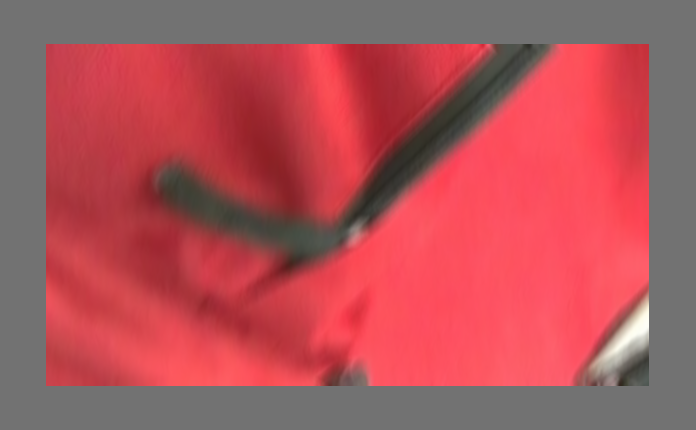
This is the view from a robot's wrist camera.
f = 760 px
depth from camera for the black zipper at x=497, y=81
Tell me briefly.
Around 17.5 cm.

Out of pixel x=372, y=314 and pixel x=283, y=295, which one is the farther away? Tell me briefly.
Pixel x=372, y=314 is the farther one.

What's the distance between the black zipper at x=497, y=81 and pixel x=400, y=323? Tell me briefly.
I get 12.4 cm.

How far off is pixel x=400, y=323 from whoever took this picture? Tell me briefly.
The depth is 27.6 cm.

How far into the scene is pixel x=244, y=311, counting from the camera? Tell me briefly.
The camera is 21.1 cm from pixel x=244, y=311.

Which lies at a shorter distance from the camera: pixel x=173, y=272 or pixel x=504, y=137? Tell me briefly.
Pixel x=173, y=272 is closer to the camera.

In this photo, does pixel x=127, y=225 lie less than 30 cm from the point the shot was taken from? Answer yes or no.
yes

